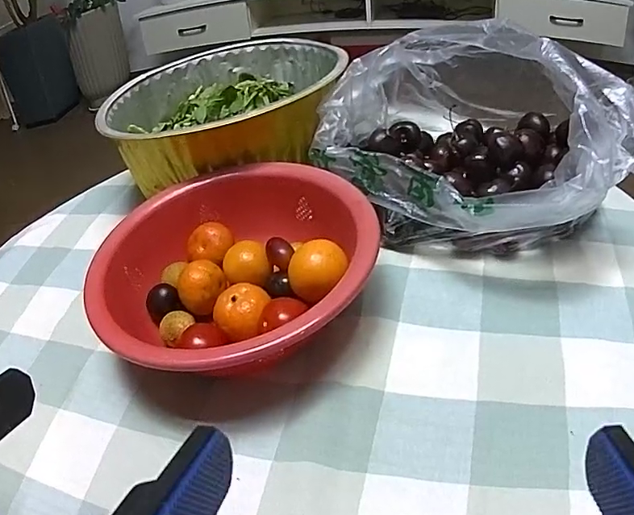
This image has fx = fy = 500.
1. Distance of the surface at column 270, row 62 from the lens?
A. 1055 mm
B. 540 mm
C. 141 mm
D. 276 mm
B. 540 mm
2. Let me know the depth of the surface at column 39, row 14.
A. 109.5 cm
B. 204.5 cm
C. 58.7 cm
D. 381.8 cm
B. 204.5 cm
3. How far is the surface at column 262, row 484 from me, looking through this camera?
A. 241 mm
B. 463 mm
A. 241 mm
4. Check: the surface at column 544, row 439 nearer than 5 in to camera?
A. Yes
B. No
B. No
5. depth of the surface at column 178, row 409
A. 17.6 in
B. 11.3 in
B. 11.3 in
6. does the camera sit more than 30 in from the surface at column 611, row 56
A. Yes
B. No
A. Yes
